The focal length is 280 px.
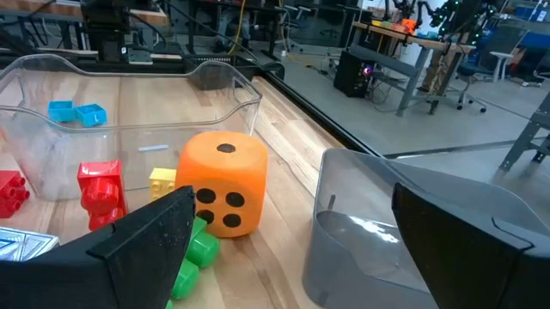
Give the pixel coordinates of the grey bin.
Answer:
(352, 249)

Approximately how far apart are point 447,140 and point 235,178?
3.084 metres

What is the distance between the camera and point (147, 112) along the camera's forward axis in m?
0.488

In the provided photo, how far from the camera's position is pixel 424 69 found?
10.913 ft

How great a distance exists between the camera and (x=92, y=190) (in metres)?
0.236

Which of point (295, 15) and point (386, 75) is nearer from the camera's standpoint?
point (386, 75)

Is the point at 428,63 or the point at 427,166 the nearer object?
the point at 427,166

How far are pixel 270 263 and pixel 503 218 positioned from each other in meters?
0.234

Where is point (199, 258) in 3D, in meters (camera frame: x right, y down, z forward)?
(-0.061, 0.088, 0.234)

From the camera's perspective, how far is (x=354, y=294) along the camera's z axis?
0.204m

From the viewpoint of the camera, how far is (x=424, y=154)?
7.905 ft

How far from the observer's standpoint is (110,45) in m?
0.606

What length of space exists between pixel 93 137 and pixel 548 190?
3.032 m

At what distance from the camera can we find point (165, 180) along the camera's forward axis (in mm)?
291

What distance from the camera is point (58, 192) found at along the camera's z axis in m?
0.289

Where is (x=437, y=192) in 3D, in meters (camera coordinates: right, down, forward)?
(0.175, 0.042, 0.295)

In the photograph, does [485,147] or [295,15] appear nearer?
[485,147]

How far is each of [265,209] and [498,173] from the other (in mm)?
2742
